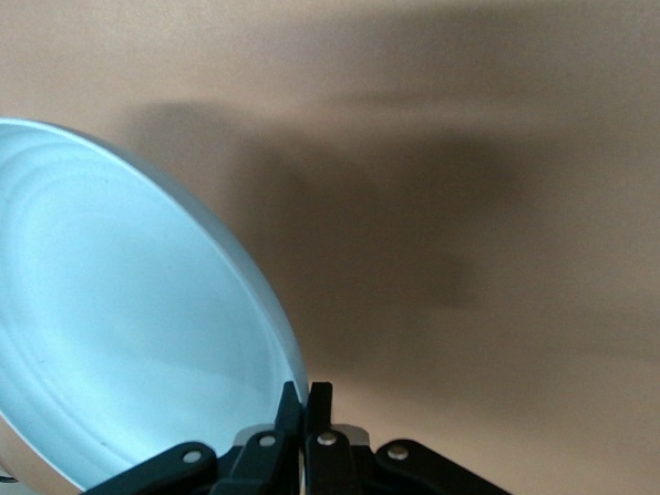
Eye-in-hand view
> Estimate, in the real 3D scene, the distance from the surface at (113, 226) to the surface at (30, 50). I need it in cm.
18.2 cm
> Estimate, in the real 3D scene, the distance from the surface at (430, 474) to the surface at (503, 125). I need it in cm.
13.0 cm
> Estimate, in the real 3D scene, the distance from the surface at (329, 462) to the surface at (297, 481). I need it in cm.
3.0 cm
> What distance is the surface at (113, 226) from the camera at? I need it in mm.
173 mm
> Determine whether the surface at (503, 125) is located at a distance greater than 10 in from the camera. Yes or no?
no
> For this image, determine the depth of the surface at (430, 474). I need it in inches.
3.9 in
